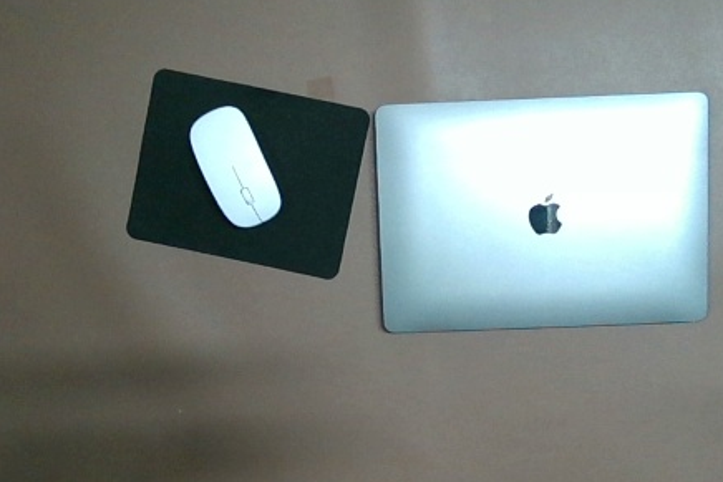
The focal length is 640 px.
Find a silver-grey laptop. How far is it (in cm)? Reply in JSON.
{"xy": [533, 214], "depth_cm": 59.1}
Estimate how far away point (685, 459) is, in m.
0.614
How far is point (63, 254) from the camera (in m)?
0.617
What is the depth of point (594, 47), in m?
0.583
